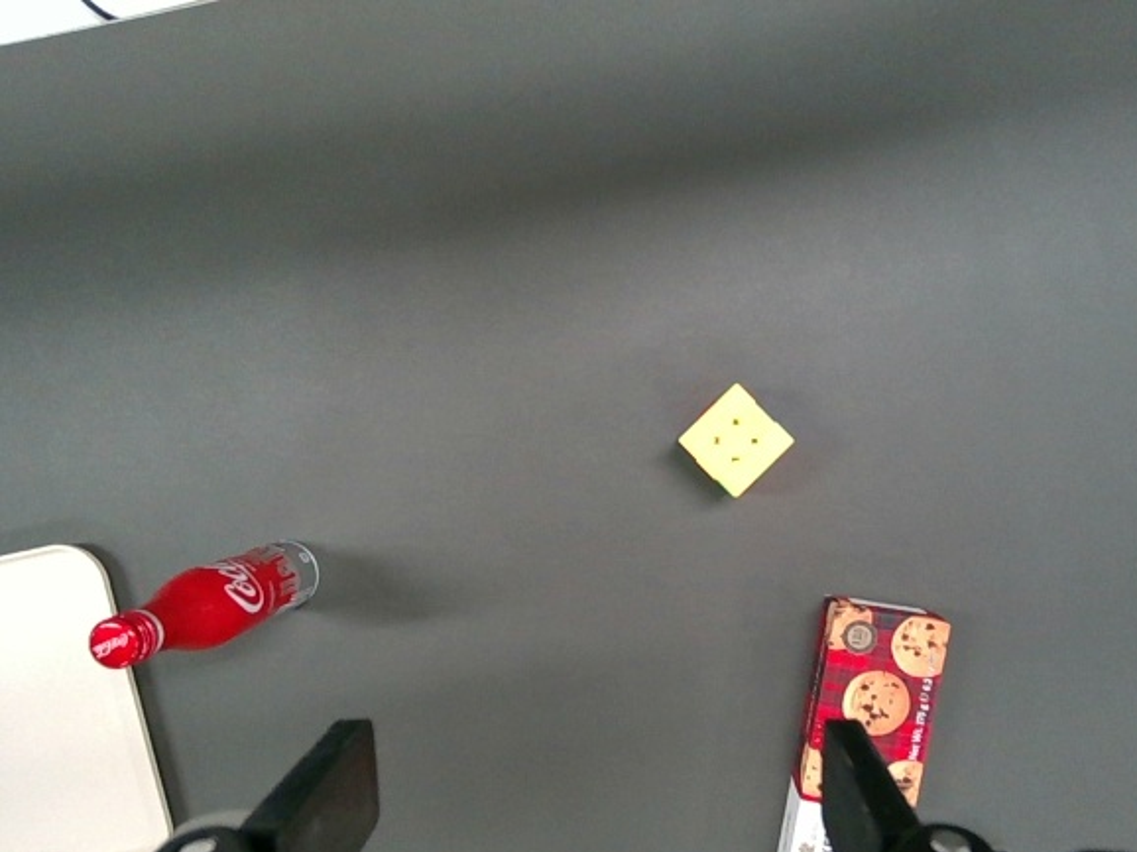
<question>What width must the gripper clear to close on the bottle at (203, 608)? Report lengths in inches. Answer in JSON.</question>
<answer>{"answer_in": 2.0}</answer>
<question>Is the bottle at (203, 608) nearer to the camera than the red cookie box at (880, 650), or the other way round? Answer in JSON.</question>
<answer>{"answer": "bottle"}</answer>
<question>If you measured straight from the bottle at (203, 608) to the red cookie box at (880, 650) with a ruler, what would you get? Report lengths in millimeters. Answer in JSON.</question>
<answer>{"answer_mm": 444}</answer>
